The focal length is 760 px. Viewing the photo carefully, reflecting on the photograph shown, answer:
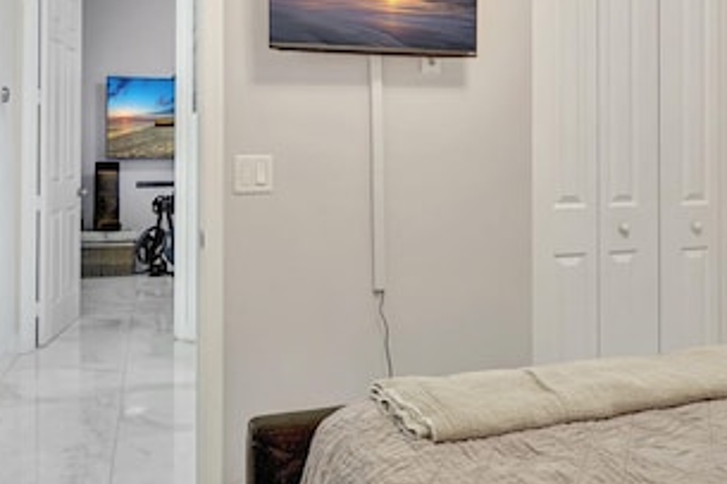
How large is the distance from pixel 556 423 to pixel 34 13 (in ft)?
14.0

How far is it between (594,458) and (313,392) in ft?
4.88

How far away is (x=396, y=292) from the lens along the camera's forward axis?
2.64 meters

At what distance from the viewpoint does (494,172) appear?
2.70m

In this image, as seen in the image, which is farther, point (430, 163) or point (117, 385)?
point (117, 385)

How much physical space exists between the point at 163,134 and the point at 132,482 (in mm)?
5557

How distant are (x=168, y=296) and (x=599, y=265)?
4376mm

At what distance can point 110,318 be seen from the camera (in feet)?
18.7

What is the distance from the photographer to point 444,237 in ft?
8.77

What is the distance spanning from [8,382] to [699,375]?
145 inches

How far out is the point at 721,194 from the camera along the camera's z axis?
3.07 meters

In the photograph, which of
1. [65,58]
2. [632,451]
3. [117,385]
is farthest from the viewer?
[65,58]

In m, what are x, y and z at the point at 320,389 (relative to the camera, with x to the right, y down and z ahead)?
(-0.13, 0.48, 2.60)

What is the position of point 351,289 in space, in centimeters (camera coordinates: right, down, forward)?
(-3, 15, 259)

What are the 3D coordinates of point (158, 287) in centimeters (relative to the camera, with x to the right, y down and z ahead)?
(-178, 37, 690)

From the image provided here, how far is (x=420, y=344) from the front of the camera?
8.79 feet

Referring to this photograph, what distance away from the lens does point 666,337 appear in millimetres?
3060

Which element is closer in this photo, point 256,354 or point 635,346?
point 256,354

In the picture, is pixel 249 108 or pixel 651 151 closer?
pixel 249 108

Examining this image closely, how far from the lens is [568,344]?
291 cm

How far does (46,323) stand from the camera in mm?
4927

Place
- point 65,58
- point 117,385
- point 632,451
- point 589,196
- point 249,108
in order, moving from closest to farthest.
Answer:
1. point 632,451
2. point 249,108
3. point 589,196
4. point 117,385
5. point 65,58

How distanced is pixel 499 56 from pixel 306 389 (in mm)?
1338
